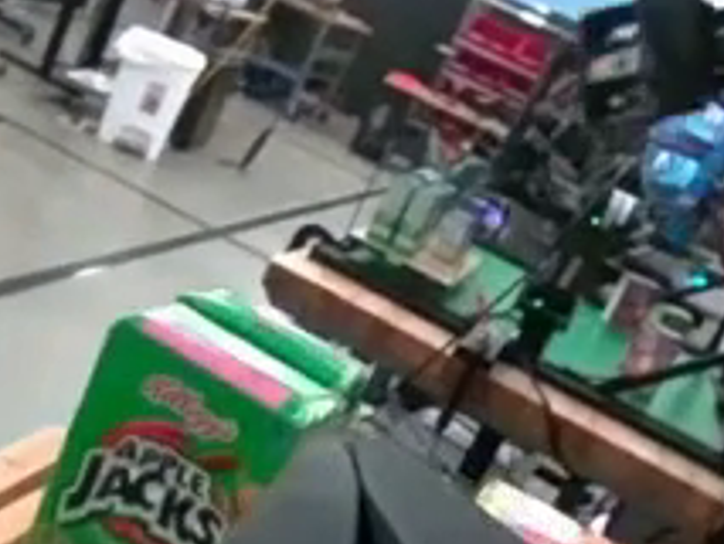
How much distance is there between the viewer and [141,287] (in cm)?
381.8

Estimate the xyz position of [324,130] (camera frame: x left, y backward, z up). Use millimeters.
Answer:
(201, -5639, 716)

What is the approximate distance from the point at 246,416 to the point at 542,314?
1417mm

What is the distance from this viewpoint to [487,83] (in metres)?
5.400

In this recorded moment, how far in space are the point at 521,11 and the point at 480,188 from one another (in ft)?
11.634

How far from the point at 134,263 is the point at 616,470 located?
2.723 m

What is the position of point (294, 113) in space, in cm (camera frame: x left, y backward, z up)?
(35.7, -563.9, 80.4)

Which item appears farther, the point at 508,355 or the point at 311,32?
the point at 311,32

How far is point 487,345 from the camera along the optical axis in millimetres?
1686

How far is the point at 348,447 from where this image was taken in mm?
103

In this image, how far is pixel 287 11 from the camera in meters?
5.519

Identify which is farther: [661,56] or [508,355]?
[508,355]

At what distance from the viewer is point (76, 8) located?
563.7 cm

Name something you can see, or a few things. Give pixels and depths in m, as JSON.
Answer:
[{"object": "green box", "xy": [181, 481], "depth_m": 0.356}]

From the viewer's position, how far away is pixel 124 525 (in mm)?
363

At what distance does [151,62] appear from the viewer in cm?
516.0

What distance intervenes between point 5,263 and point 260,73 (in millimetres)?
2415

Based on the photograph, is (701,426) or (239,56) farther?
(239,56)
